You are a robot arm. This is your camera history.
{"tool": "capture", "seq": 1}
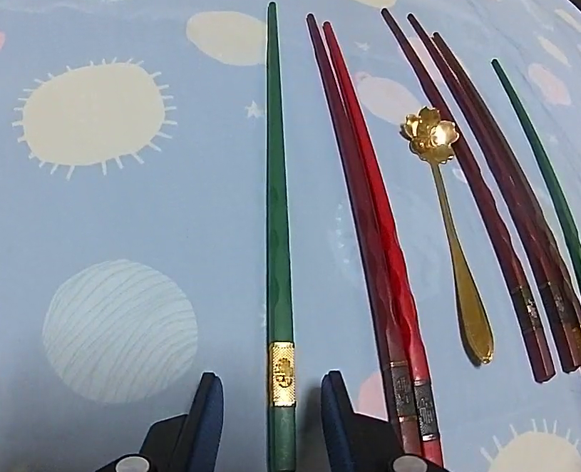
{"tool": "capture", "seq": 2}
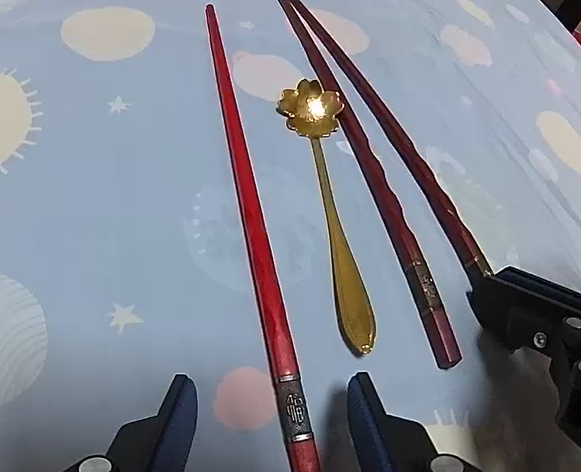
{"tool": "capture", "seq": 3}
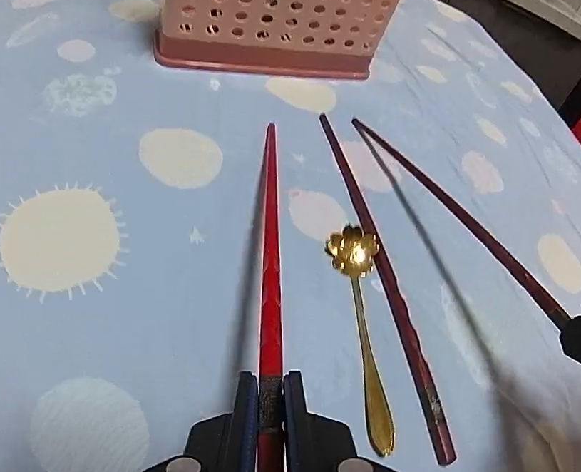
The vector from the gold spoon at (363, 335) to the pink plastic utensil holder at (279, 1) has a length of 233 mm.
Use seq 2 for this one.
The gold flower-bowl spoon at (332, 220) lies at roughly 164 mm from the camera.
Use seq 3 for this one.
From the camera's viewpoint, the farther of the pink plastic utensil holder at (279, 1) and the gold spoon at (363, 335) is the pink plastic utensil holder.
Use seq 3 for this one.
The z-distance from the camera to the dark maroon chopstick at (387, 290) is 227 mm.
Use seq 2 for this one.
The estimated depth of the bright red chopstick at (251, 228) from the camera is 151 mm.
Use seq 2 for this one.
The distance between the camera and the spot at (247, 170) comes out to 163 mm.
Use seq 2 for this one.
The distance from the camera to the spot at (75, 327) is 120 mm.
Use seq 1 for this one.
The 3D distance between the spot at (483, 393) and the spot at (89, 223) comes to 151 mm.
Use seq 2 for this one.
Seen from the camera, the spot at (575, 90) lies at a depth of 304 mm.
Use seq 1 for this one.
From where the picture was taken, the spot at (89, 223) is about 140 mm away.
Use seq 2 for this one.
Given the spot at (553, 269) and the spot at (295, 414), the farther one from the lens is the spot at (553, 269).
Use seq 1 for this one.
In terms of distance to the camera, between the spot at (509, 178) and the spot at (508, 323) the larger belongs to the spot at (509, 178).
